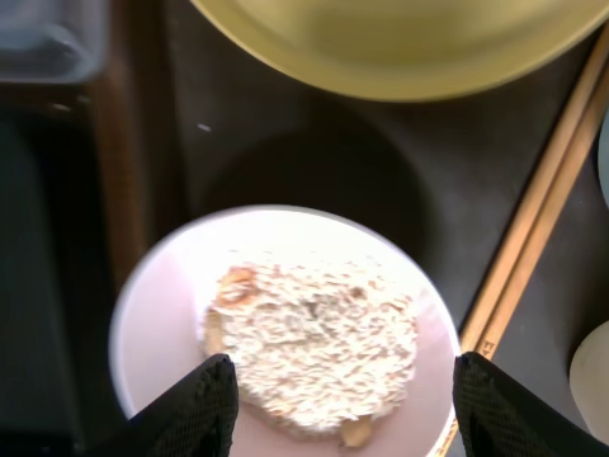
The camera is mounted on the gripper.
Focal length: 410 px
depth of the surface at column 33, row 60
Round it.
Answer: 17 centimetres
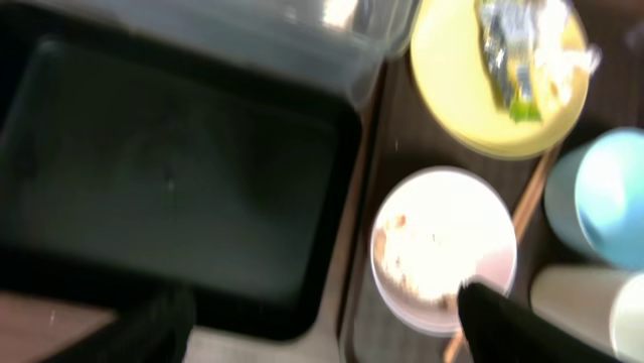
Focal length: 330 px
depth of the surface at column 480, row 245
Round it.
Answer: 29 centimetres
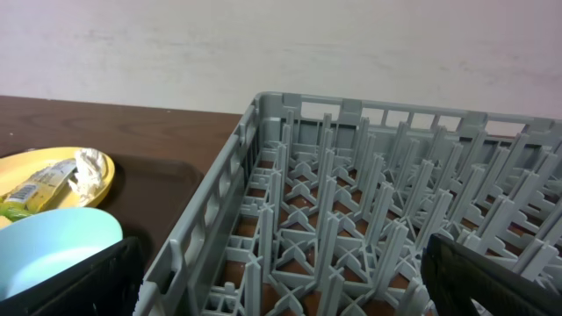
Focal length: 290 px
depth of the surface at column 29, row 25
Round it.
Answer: 55 centimetres
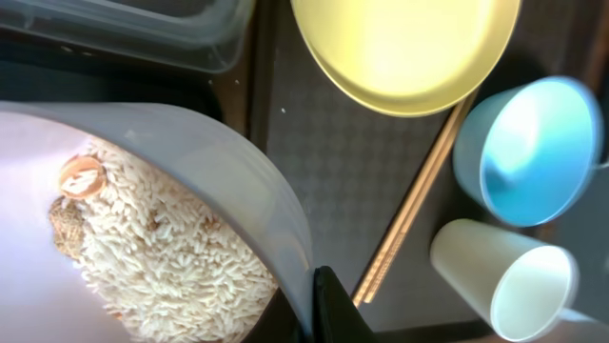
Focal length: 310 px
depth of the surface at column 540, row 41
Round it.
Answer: 28 centimetres
